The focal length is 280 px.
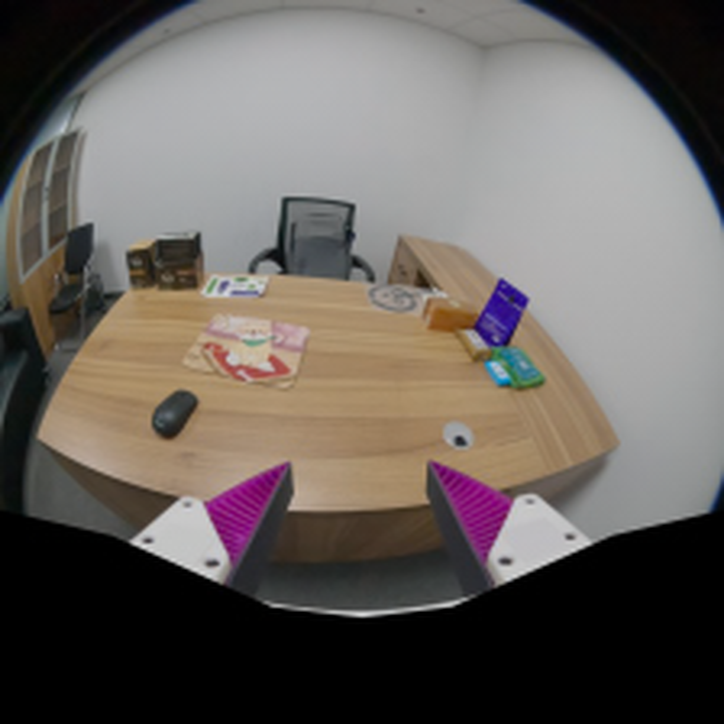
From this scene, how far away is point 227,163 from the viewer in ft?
4.46

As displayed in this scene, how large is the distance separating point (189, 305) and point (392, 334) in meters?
0.58

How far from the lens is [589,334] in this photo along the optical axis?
0.86 meters

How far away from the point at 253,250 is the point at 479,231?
1555 millimetres

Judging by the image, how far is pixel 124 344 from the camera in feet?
1.67

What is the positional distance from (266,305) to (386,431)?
47.7cm

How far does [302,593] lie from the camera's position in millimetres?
796

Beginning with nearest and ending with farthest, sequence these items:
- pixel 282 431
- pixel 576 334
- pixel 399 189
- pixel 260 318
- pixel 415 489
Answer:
1. pixel 415 489
2. pixel 282 431
3. pixel 260 318
4. pixel 576 334
5. pixel 399 189

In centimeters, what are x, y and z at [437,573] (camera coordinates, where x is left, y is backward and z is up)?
(-33.5, -94.8, -94.4)

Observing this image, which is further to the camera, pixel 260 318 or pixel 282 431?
pixel 260 318

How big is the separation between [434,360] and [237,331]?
0.49 metres

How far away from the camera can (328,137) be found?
4.500ft

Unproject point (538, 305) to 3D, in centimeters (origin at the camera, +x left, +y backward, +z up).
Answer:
(-84.8, -115.7, 26.6)

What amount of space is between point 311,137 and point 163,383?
171.8 cm

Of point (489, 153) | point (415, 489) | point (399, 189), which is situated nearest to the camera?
point (415, 489)

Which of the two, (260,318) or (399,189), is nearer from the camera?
(260,318)

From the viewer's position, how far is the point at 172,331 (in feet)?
1.92

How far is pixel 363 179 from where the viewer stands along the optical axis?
160.4 centimetres

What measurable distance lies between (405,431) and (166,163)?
2214 mm

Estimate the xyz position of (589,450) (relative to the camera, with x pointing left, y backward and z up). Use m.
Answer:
(-0.653, -0.575, -0.259)

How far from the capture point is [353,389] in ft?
1.89

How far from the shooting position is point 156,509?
1.220 feet

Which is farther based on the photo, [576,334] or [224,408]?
[576,334]
